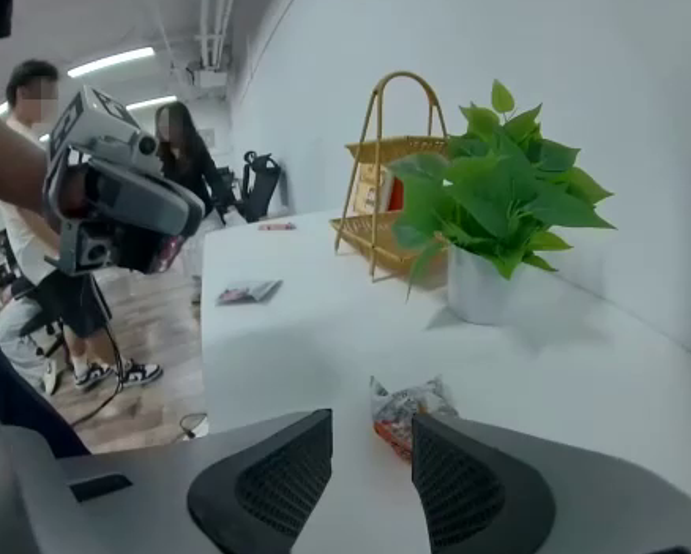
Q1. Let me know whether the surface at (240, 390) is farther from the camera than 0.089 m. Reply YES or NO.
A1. YES

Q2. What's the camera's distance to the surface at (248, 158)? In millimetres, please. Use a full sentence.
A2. The z-distance from the camera to the surface at (248, 158) is 3062 mm.

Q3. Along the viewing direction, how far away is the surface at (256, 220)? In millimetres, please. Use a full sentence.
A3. Along the camera's viewing axis, the surface at (256, 220) is 1999 mm out.

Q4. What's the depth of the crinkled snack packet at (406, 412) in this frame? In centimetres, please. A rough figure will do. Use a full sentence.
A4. The range from the camera to the crinkled snack packet at (406, 412) is 16 cm.

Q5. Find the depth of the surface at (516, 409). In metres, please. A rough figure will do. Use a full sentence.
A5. The surface at (516, 409) has a depth from the camera of 0.17 m.

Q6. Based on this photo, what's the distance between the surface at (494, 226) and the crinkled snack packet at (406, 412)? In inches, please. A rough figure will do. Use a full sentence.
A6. The real-world distance between the surface at (494, 226) and the crinkled snack packet at (406, 412) is approximately 7 in.

